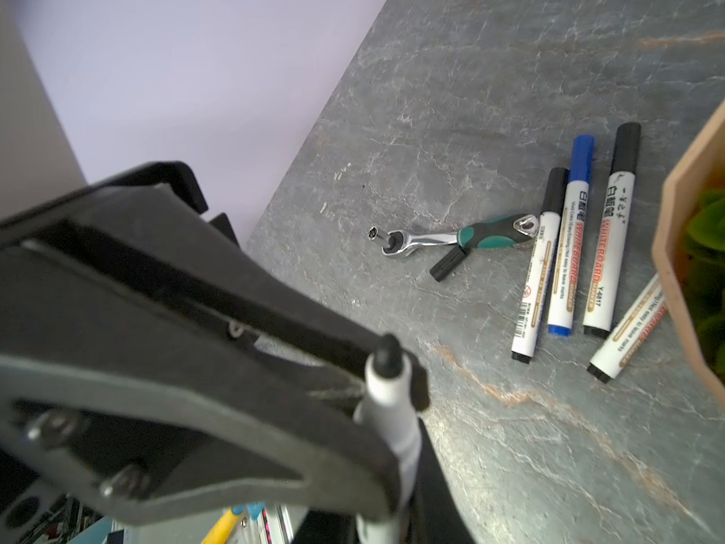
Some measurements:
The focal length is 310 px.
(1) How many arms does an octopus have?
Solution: Eight arms.
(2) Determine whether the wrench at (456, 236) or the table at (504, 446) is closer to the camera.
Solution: The table.
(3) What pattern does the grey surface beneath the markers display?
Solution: The grey surface displays a marble-like pattern of thin, pale veins with some orange-brown streaks.
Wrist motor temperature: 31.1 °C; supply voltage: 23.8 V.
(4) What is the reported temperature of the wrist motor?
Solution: The reported temperature of the wrist motor is 31.1 °C.
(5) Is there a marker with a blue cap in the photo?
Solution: Yes, one of the markers has a blue cap.
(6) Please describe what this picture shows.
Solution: The picture shows a dark robotic gripper holding a white object with a black tip above a grey marbled surface, on which lie several whiteboard markers, a ratchet-like tool with a green and black handle, and part of a tan container with green leaves.
